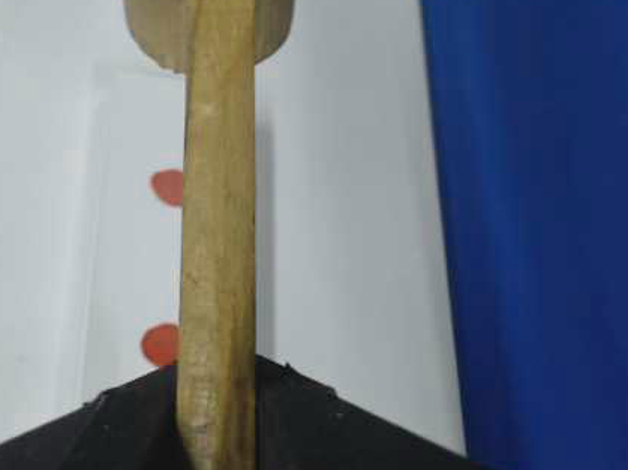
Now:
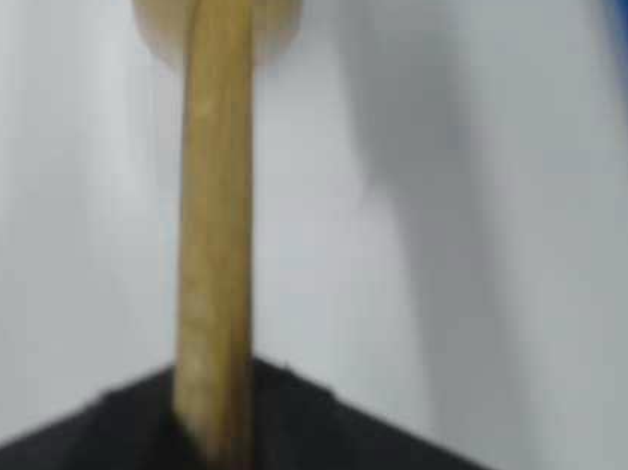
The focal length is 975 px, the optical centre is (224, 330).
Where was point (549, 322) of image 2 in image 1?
out of view
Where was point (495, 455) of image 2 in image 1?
out of view
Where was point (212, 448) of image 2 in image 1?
moved
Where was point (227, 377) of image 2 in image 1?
moved
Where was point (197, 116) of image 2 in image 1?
moved
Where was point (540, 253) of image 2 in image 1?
out of view
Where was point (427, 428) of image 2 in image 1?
out of view
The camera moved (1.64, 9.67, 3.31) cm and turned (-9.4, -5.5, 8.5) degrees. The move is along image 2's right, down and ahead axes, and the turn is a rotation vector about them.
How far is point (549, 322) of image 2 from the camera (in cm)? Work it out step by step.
Match in image 1: out of view, so can't triangulate
Depth by eye: about 27.1 cm
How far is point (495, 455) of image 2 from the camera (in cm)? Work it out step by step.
Match in image 1: out of view, so can't triangulate
Depth by eye: about 25.8 cm
